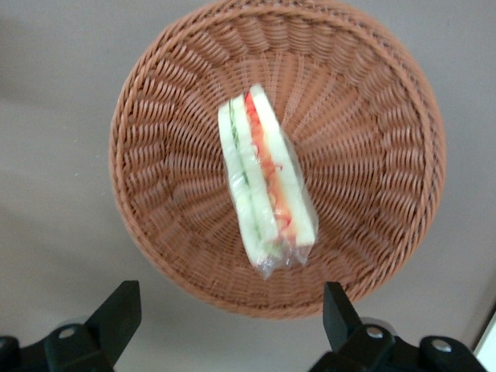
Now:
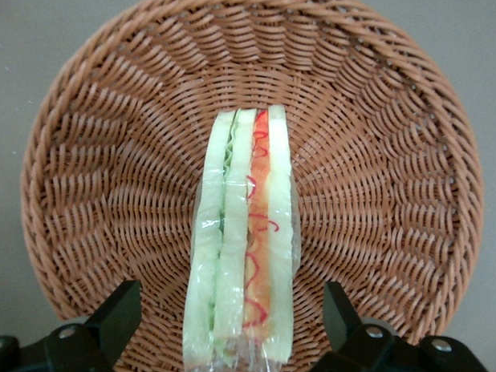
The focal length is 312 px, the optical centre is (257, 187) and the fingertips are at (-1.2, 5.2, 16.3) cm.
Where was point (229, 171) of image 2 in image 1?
[239, 144]
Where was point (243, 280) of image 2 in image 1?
[270, 207]
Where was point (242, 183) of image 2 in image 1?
[249, 148]
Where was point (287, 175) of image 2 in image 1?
[277, 132]
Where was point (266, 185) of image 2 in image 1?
[265, 143]
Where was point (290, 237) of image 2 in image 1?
[292, 169]
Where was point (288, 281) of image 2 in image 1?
[299, 197]
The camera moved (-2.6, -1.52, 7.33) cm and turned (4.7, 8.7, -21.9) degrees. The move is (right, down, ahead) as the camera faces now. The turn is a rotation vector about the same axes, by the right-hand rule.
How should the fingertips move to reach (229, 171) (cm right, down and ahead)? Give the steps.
In image 1: (239, 144)
Lens distortion: small
With the camera's turn undone = (239, 144) rotated by (-4.7, -8.7, 21.9) degrees = (205, 156)
Parallax in x = 205 - 229 = -24 px
Pixels from centre = 205 - 257 = -52 px
Depth = (focal length * move right - pixels from centre * move ahead) / parallax = (312 * (-2.6) - (-52) * 7.33) / (-24) = (-811.2 - (-381.16)) / (-24) = -430.04 / (-24) = 17.9 cm
Right of the camera = (x - centre x) * depth / focal length = (229 - 257) * 17.9 / 312 = -1.6 cm
Down from the camera = (y - centre y) * depth / focal length = (171 - 187) * 17.9 / 312 = -0.9 cm
From the fingertips = (right, down, depth) - fingertips = (-1.6, -0.9, 17.9) - (-1.2, 5.2, 16.3) = (-0.4, -6.1, 1.6) cm
Would closing now pinch that exact spot? no
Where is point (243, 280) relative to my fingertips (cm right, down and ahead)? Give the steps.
In image 1: (270, 207)
Lens distortion: small
With the camera's turn undone = (270, 207) rotated by (-4.7, -8.7, 21.9) degrees = (210, 227)
Parallax in y = 227 - 280 = -53 px
Pixels from centre = 227 - 187 = 40 px
Depth = (focal length * move down - pixels from centre * move ahead) / parallax = (312 * (-1.52) - 40 * 7.33) / (-53) = (-474.24 - 293.2) / (-53) = -767.44 / (-53) = 14.5 cm
Right of the camera = (x - centre x) * depth / focal length = (243 - 257) * 14.5 / 312 = -0.7 cm
Down from the camera = (y - centre y) * depth / focal length = (280 - 187) * 14.5 / 312 = 4.3 cm
From the fingertips = (right, down, depth) - fingertips = (-0.7, 4.3, 14.5) - (-1.2, 5.2, 16.3) = (0.5, -0.9, -1.8) cm
Would closing now pinch that exact spot? maybe
